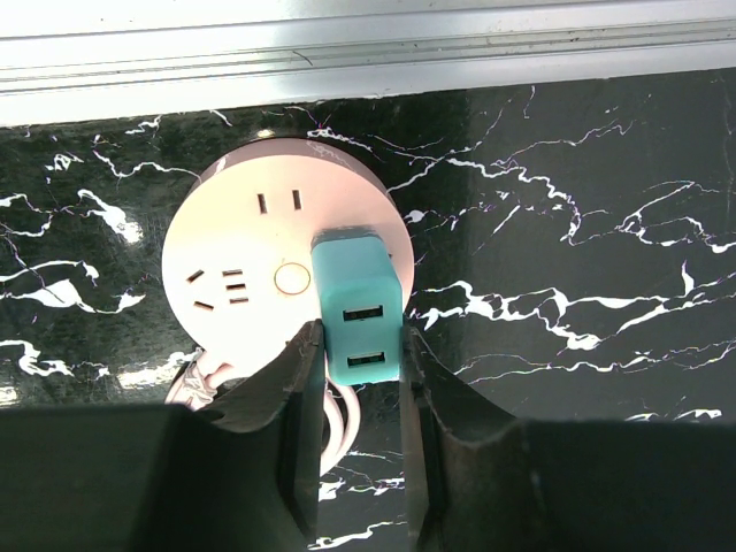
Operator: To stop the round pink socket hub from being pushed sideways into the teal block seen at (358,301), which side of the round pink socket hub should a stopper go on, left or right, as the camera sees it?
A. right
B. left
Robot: A
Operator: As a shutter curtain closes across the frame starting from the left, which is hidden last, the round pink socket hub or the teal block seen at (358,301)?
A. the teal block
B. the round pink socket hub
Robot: A
